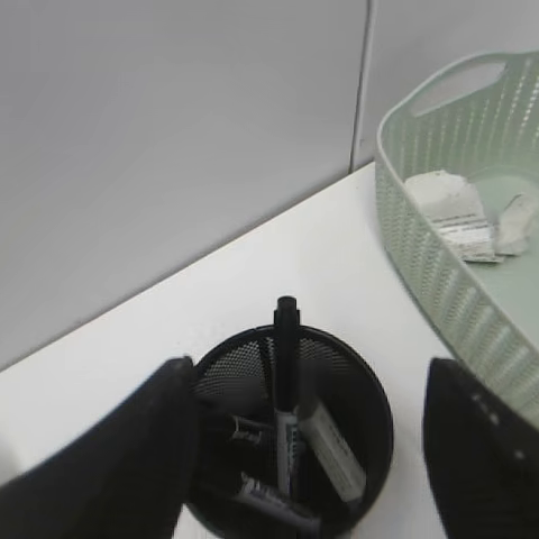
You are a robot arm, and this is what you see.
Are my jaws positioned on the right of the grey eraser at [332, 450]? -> no
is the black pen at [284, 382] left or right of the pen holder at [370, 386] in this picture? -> left
